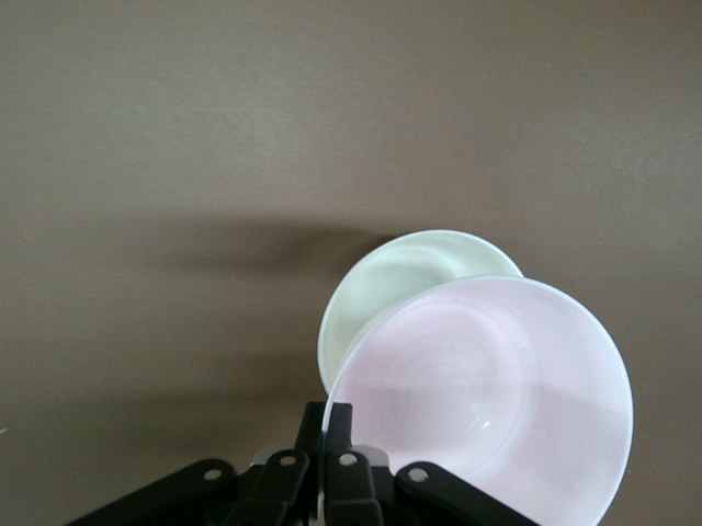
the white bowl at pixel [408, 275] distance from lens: 9.8 inches.
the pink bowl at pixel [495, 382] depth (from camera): 7.7 inches.
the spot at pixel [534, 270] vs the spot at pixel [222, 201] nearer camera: The spot at pixel [222, 201].
